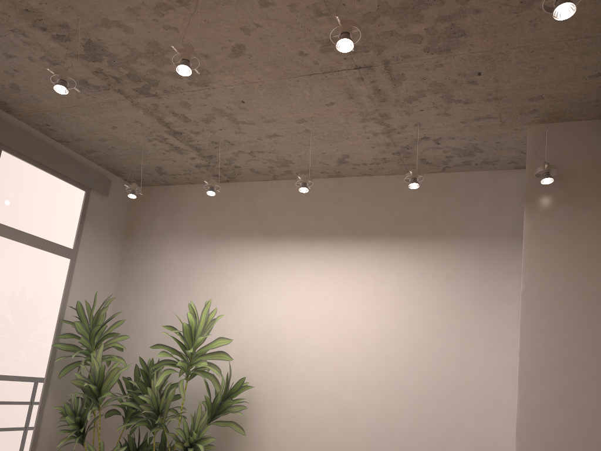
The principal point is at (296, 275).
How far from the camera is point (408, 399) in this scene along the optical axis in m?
4.07

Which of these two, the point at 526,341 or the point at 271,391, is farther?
the point at 271,391

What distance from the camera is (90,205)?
5.16 meters

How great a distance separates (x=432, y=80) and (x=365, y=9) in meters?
0.72

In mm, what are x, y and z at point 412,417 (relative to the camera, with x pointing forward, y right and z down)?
(4022, 901, 1102)

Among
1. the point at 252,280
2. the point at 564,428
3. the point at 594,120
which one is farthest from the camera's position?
the point at 252,280

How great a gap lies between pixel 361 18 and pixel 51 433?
439cm

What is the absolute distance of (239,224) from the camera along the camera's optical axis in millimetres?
5081

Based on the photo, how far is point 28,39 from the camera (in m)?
3.24

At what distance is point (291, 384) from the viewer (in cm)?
448

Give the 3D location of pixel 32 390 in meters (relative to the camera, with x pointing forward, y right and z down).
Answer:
(4.61, -2.35, 1.02)

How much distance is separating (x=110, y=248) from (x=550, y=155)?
417cm

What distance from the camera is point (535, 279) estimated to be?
3.24 m

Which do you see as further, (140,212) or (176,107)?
(140,212)

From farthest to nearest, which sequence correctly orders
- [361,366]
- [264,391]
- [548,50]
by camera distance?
1. [264,391]
2. [361,366]
3. [548,50]

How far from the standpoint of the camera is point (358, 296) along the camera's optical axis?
442 centimetres

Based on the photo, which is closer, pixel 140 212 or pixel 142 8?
pixel 142 8

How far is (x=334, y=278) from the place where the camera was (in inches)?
179

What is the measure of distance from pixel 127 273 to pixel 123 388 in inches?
50.8

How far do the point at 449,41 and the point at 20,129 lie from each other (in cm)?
358

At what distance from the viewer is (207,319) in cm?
424

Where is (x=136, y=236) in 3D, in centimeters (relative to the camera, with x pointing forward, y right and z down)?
(556, -172, -42)

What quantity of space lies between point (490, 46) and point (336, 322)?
2.44 metres
